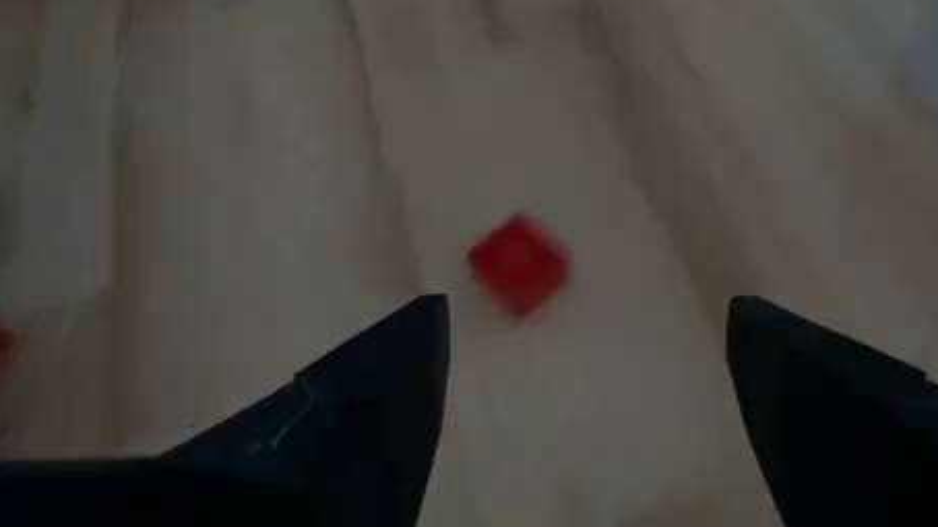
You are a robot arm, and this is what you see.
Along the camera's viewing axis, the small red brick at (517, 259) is 28cm out.
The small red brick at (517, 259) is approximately 4cm in width.
